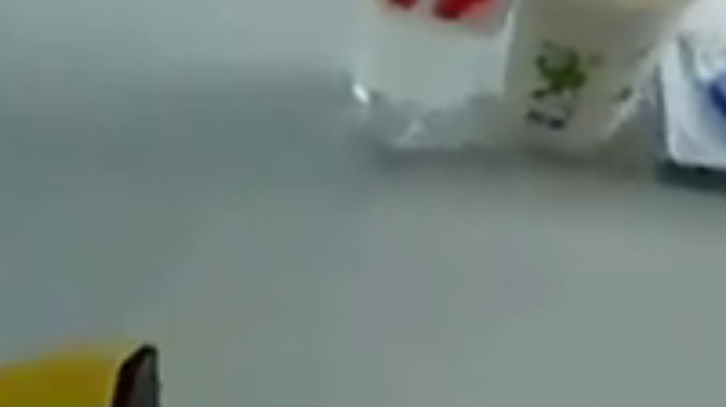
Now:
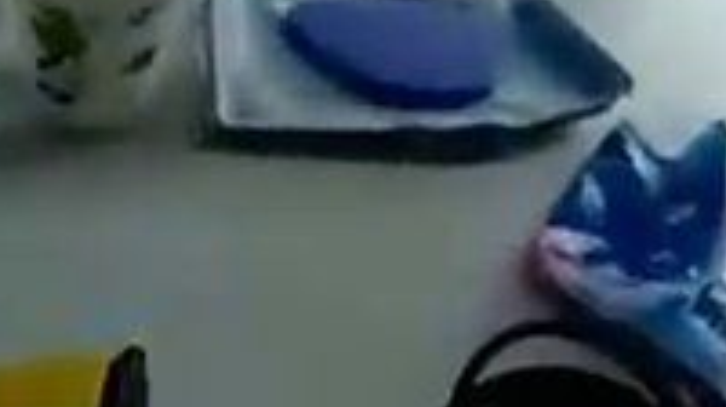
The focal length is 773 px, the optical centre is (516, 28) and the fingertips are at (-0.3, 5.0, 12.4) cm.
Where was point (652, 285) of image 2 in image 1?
out of view
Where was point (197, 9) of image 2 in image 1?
[655, 65]
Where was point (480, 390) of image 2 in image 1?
out of view
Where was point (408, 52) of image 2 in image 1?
out of view
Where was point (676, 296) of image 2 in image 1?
out of view
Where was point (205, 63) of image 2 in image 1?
[656, 109]
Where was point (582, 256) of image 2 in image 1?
out of view
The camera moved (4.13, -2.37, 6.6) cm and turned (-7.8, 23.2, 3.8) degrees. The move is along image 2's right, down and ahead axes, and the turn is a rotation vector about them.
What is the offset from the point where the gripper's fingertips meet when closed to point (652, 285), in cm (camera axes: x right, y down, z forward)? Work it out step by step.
In image 1: out of view, so can't triangulate
Depth ≈ 26.2 cm
Right of the camera ≈ 4.8 cm
Down from the camera ≈ 9.2 cm
From the fingertips = (right, down, depth) - fingertips = (4.8, 9.2, 26.2) - (-0.3, 5.0, 12.4) = (5.1, 4.2, 13.8) cm
Between the fingers? no
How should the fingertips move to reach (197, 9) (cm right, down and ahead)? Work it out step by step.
In image 1: (655, 65)
Lens distortion: too large to triangulate
Depth ≈ 33.2 cm
Right of the camera ≈ -14.6 cm
Down from the camera ≈ -0.9 cm
From the fingertips = (right, down, depth) - fingertips = (-14.6, -0.9, 33.2) - (-0.3, 5.0, 12.4) = (-14.3, -5.9, 20.8) cm
Between the fingers? no
